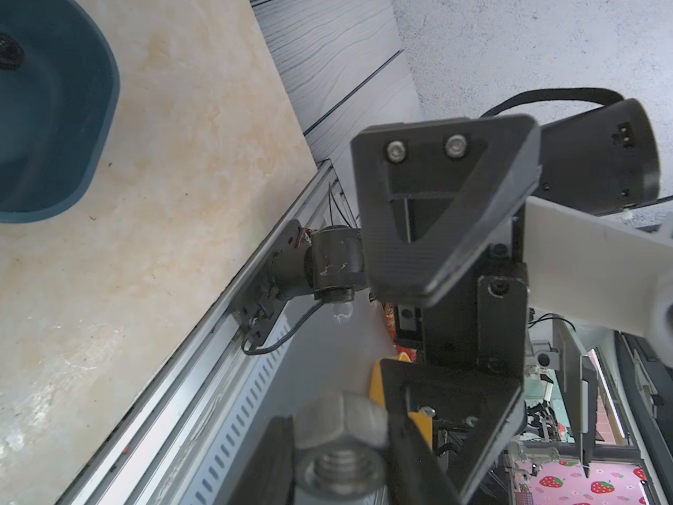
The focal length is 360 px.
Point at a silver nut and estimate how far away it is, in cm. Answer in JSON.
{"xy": [341, 427], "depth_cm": 8.1}
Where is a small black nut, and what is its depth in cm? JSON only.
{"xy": [1, 51], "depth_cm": 25.7}
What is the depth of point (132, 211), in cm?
33.9
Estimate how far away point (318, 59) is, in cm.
68.2
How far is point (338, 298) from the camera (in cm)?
45.6
